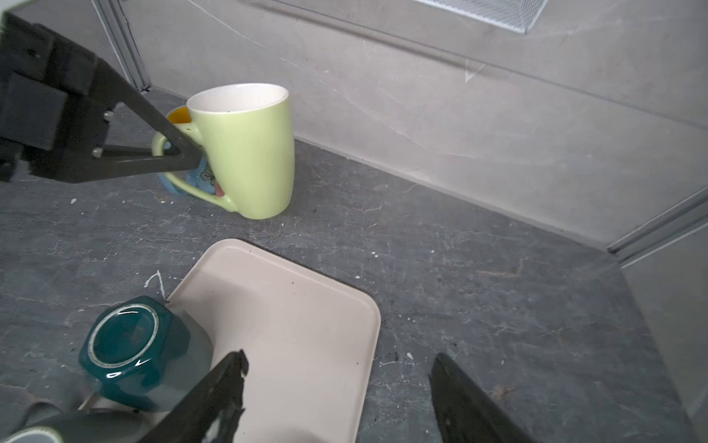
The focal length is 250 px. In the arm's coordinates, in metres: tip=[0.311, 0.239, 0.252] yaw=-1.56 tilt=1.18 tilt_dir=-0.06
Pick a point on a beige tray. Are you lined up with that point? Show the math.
Beige tray: at (287, 306)
Where the gripper would land, going straight down: (302, 420)
Error right in the image ≈ -0.032 m
Error up in the image ≈ 0.118 m
Image right, in the arm's axes = (cos(yaw), sin(yaw)) = (cos(-1.56), sin(-1.56)) = (0.011, -1.000)
Image up, in the arm's axes = (-sin(yaw), cos(yaw)) = (1.000, 0.011)
Move = error right × image right + error up × image up = -0.032 × (0.011, -1.000) + 0.118 × (1.000, 0.011) = (0.118, 0.033) m
Goal = tip + move = (0.311, 0.239) + (0.118, 0.033) = (0.429, 0.272) m
Length of the move = √(0.118² + 0.033²) = 0.123 m
Lined up (within 0.02 m)? 0.123 ≥ 0.02, so no
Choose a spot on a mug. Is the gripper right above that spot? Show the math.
Mug: at (249, 153)
Where the gripper would land, going straight down: (302, 420)
Error right in the image ≈ -0.065 m
Error up in the image ≈ 0.148 m
Image right, in the arm's axes = (cos(yaw), sin(yaw)) = (cos(-1.56), sin(-1.56)) = (0.011, -1.000)
Image up, in the arm's axes = (-sin(yaw), cos(yaw)) = (1.000, 0.011)
Move = error right × image right + error up × image up = -0.065 × (0.011, -1.000) + 0.148 × (1.000, 0.011) = (0.147, 0.067) m
Goal = tip + move = (0.311, 0.239) + (0.147, 0.067) = (0.458, 0.306) m
Length of the move = √(0.147² + 0.067²) = 0.162 m
Lined up (within 0.02 m)? 0.162 ≥ 0.02, so no
